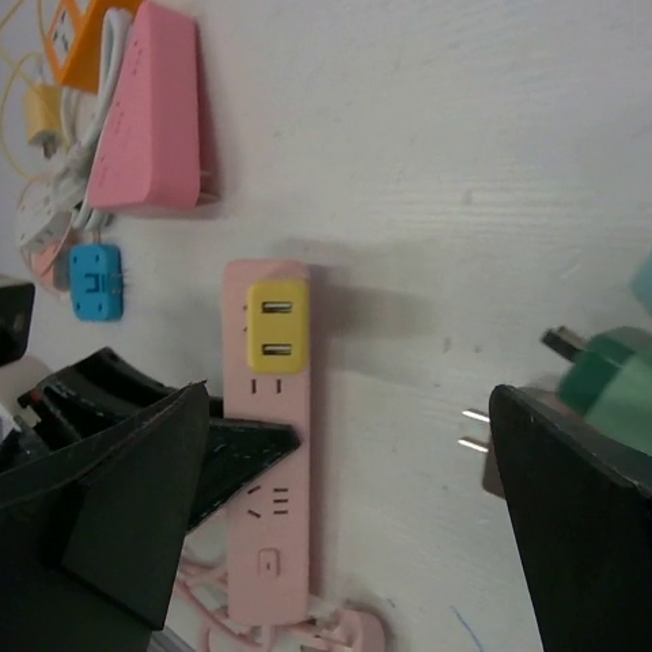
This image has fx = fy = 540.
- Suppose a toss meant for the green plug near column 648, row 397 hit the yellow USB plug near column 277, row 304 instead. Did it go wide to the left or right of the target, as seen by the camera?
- Left.
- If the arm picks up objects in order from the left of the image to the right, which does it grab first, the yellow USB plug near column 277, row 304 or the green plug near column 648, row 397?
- The yellow USB plug.
